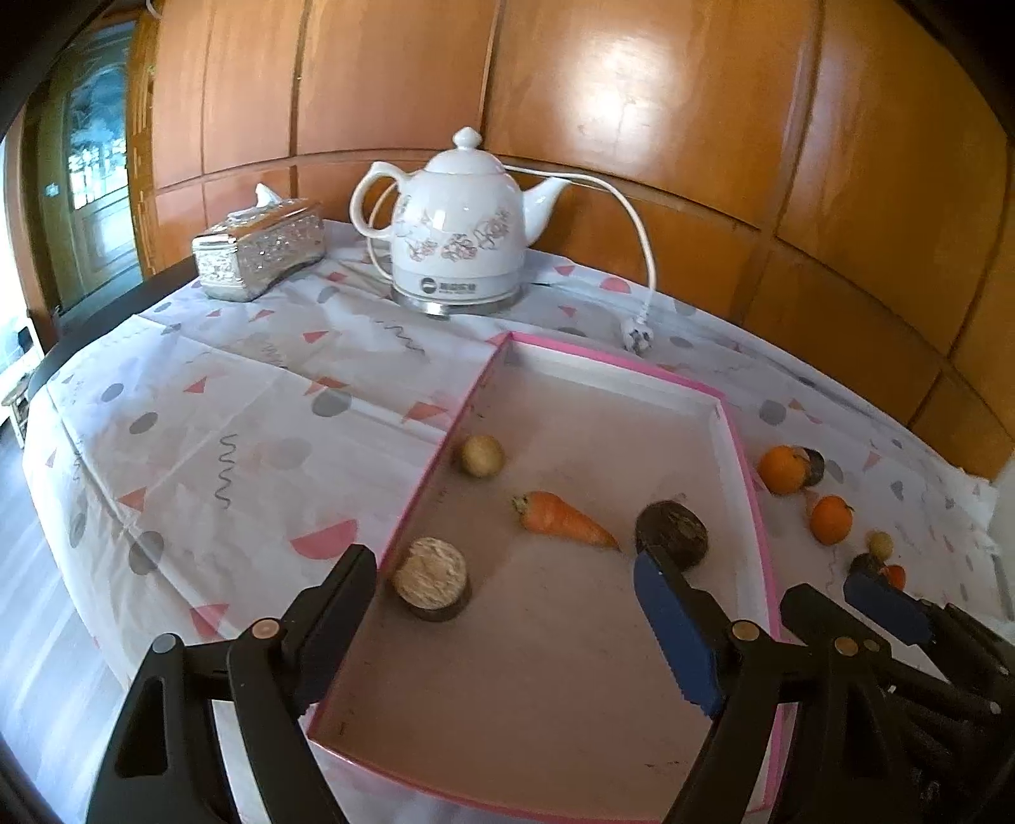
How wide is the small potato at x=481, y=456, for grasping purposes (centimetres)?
2.6cm
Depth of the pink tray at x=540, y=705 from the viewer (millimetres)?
138mm
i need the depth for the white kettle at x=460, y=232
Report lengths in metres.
0.326m
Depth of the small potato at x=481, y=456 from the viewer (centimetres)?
21.3cm
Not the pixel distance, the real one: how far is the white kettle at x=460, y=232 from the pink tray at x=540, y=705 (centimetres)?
36.5cm
